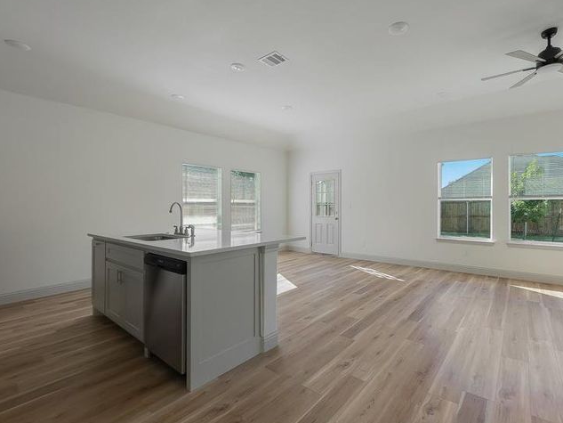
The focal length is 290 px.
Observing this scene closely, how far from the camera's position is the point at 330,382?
6.73ft

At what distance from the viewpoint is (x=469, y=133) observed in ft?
16.4

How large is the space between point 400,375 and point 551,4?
3.31 m

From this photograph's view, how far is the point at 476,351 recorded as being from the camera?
235 centimetres

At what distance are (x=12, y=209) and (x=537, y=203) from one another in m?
7.73

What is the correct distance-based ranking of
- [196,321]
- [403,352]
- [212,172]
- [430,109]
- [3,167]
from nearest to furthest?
[196,321] < [403,352] < [3,167] < [430,109] < [212,172]

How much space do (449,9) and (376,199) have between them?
14.0 feet

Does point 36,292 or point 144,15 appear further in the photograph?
point 36,292

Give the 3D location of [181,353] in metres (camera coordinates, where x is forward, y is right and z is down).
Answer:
(2.09, -0.66, 0.97)

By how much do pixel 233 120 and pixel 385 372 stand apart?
5.10 meters

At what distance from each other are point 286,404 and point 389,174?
527 centimetres

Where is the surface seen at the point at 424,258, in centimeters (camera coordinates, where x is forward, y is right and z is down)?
(558, 292, 95)

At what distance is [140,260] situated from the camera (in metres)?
2.57

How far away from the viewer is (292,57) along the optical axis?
3391 mm

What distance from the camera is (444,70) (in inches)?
139

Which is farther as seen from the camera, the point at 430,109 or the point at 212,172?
the point at 212,172

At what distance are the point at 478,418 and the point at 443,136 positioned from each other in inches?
196

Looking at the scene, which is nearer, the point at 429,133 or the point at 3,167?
the point at 3,167

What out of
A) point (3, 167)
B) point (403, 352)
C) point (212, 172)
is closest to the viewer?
point (403, 352)

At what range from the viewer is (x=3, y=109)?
4.10m

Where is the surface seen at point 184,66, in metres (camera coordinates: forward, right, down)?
(3.67, -1.13, -1.74)

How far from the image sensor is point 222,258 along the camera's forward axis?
7.17 feet

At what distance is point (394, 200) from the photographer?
6031mm
